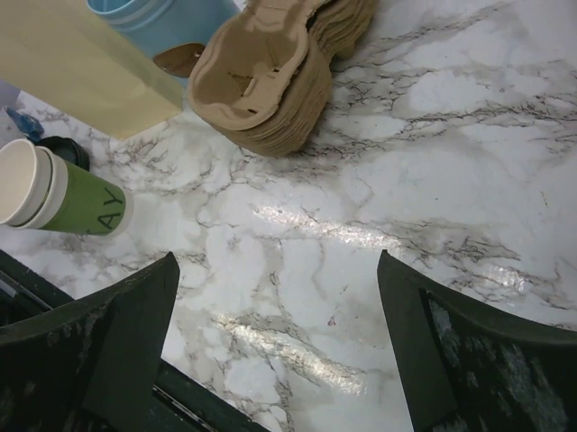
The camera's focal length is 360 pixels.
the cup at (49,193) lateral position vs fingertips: Left by 22.6 centimetres.
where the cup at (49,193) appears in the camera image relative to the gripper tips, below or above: Above.
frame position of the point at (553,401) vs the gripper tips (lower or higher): Lower.
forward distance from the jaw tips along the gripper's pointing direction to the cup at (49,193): 15.6 centimetres.
